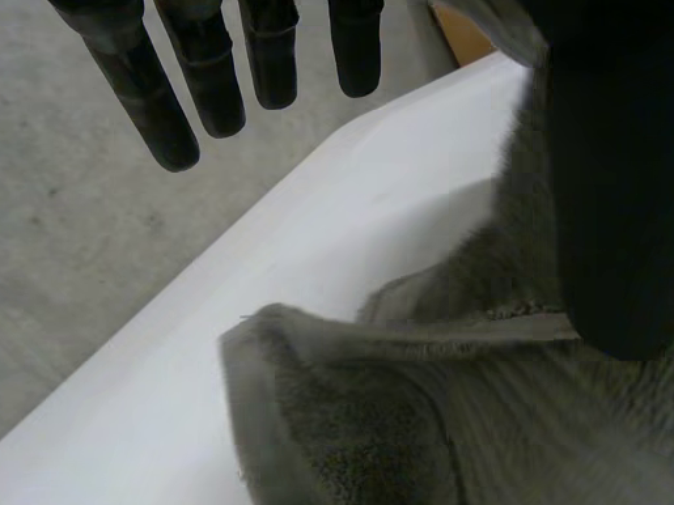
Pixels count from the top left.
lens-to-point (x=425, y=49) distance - 1.325 metres
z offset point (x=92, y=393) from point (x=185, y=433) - 0.160 metres
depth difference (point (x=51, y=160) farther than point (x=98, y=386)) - 0.116 metres
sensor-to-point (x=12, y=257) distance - 0.560 metres
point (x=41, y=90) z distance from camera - 0.614 metres
